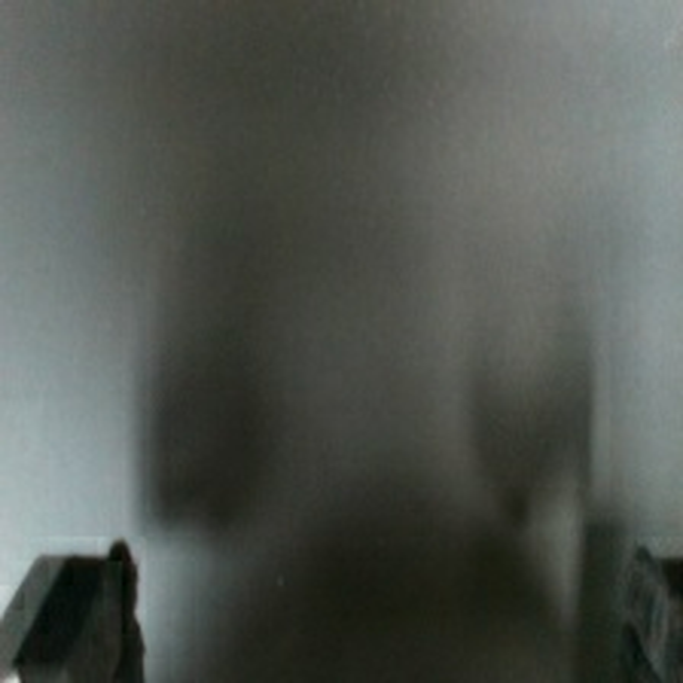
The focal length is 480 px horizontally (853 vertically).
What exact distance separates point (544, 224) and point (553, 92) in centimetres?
1.3

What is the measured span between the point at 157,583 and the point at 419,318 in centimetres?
5.9

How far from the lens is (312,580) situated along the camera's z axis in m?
0.096

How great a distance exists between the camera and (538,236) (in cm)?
8.9

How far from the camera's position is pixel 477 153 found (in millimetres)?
87

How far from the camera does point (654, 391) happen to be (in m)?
0.094

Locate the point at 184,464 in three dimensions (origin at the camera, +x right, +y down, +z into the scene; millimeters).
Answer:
(-31, 14, 92)

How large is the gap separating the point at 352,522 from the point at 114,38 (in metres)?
0.065

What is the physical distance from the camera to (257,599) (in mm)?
96

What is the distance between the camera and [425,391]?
9.2cm

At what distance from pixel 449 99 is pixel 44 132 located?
0.230ft

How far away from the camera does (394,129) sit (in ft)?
0.280

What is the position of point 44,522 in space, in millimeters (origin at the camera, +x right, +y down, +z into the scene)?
(-57, 20, 92)

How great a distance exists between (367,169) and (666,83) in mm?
54

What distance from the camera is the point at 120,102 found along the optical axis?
0.083m

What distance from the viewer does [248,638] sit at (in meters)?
0.097

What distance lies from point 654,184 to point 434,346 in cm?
4.3

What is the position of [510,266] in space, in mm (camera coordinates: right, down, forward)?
(31, -7, 90)
